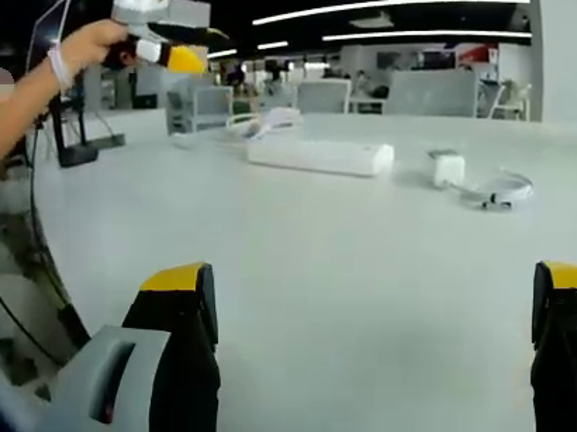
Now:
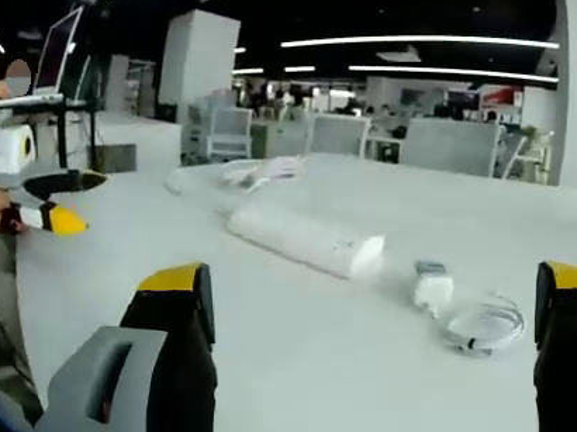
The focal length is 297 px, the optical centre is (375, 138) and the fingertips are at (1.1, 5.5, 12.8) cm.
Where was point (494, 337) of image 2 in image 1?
[512, 190]
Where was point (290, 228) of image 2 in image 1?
[309, 146]
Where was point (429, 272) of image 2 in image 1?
[444, 154]
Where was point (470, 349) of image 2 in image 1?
[493, 204]
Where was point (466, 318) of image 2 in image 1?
[484, 184]
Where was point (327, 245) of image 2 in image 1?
[344, 154]
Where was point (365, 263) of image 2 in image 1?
[382, 165]
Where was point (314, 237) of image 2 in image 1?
[331, 150]
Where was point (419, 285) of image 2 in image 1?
[437, 166]
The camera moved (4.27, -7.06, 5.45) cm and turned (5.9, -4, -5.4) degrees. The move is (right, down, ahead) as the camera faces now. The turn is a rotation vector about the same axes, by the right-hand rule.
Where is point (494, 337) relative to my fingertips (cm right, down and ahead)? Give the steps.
Match in image 1: (512, 190)
Lens distortion: too large to triangulate
Depth by eye ≈ 18.7 cm
Right of the camera ≈ 9.6 cm
Down from the camera ≈ 16.1 cm
From the fingertips = (right, down, depth) − fingertips = (9.6, 16.1, 18.7) − (1.1, 5.5, 12.8) = (8.5, 10.6, 5.9) cm
Would closing now pinch that exact spot? no
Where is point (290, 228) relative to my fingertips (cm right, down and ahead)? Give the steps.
Match in image 1: (309, 146)
Lens distortion: too large to triangulate
Depth by eye ≈ 35.7 cm
Right of the camera ≈ -10.9 cm
Down from the camera ≈ 11.5 cm
From the fingertips = (right, down, depth) − fingertips = (-10.9, 11.5, 35.7) − (1.1, 5.5, 12.8) = (-12.0, 6.0, 22.9) cm
Would closing now pinch that exact spot? no
